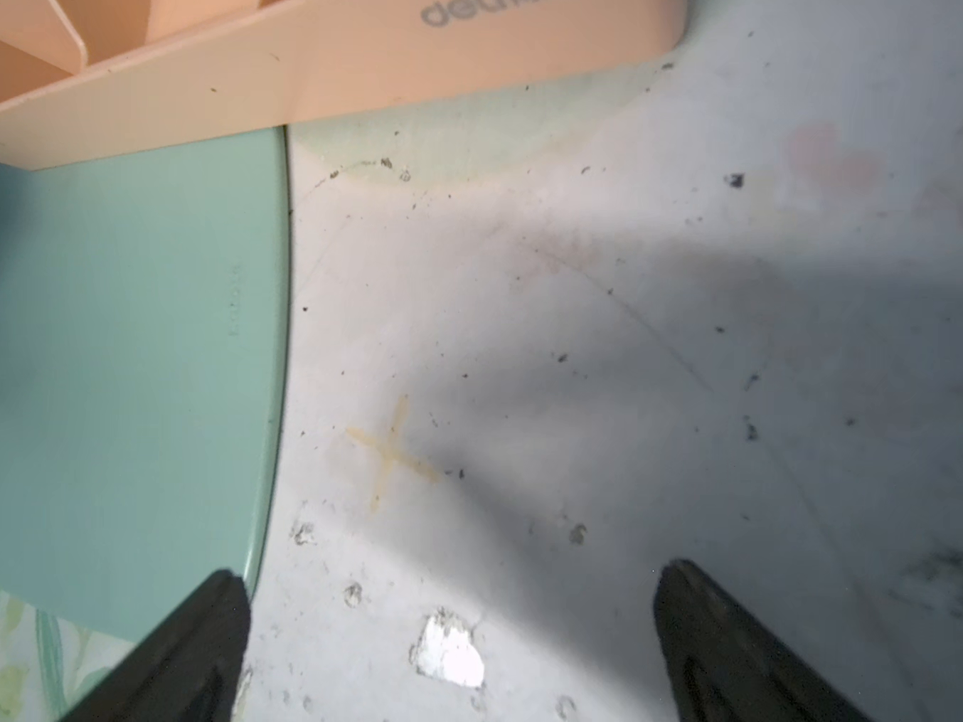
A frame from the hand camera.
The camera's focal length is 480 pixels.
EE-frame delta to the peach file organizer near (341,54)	left 0.023 meters, up 0.086 meters, forward 0.065 meters
